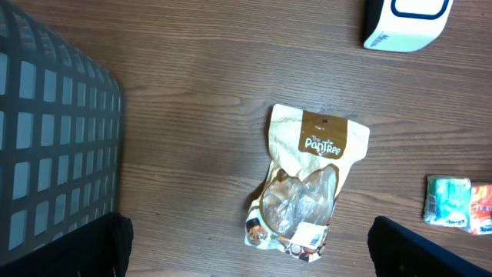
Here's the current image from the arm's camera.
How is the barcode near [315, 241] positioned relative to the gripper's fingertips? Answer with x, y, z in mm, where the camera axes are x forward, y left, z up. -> (278, -103, -119)
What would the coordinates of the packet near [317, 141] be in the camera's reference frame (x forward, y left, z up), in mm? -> (353, -98, -4)
